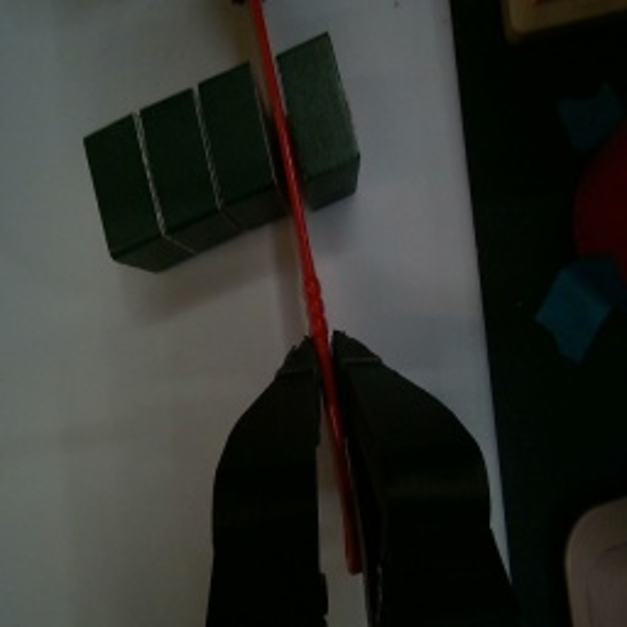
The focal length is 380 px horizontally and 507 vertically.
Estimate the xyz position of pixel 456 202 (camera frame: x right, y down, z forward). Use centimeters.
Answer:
(6.2, -3.7, 16.7)

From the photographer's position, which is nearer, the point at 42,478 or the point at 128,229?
the point at 128,229

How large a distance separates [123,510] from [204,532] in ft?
0.124

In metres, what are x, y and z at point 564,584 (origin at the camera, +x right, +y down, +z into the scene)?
(0.108, 0.088, 0.165)

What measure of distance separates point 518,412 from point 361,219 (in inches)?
3.67

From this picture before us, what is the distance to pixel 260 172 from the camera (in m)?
0.130

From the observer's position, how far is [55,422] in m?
0.173

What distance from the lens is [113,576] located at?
17.1cm

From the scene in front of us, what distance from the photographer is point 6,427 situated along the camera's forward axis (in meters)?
0.174

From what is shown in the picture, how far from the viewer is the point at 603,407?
16.5 centimetres

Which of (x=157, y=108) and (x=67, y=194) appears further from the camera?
(x=67, y=194)

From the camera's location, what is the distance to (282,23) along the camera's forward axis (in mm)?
170

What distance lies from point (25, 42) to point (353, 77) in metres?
0.151

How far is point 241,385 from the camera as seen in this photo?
6.68 inches

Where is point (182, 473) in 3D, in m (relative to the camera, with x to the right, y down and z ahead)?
(-0.060, 0.053, 0.170)

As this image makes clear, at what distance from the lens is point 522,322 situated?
6.54 inches

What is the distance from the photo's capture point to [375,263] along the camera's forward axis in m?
0.168

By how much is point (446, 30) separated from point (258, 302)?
123 mm

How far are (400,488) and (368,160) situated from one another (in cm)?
12.3

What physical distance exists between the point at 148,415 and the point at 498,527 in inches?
6.27

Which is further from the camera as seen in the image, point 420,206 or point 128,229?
point 420,206
